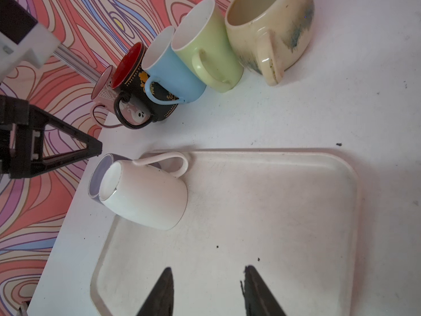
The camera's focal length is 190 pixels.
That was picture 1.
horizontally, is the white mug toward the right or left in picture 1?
left
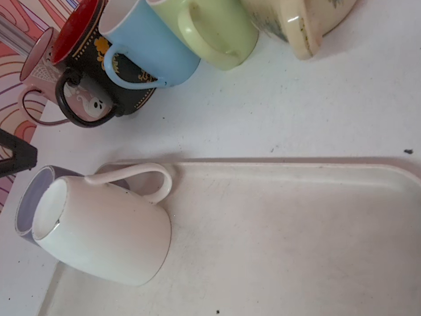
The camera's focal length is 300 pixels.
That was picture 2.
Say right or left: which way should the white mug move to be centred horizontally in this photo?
right
